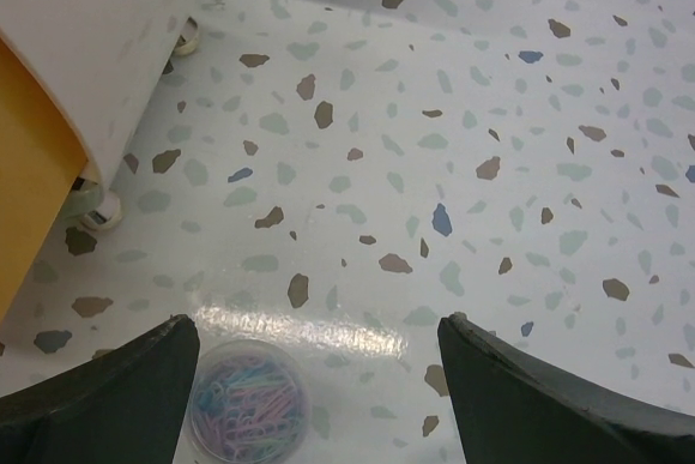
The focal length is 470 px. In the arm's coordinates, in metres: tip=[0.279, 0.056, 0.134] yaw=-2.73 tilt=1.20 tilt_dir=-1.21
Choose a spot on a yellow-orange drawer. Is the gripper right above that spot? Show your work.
Yellow-orange drawer: at (6, 157)
Going straight down, the gripper lands at: (294, 369)
Error right in the picture ~ -0.096 m
Error up in the picture ~ 0.047 m
Picture right, in the arm's axes = (cos(yaw), sin(yaw)) = (cos(-2.73), sin(-2.73)) = (-0.916, -0.400)
Picture up, in the arm's axes = (-sin(yaw), cos(yaw)) = (0.400, -0.916)
Move = error right * picture right + error up * picture up = -0.096 * (-0.916, -0.400) + 0.047 * (0.400, -0.916) = (0.107, -0.005) m
New position = tip + move = (0.279, 0.056) + (0.107, -0.005) = (0.386, 0.051) m
Distance to move = sqrt(0.107**2 + (-0.005)**2) = 0.107 m
Lined up (within 0.02 m)? 0.107 >= 0.02, so no
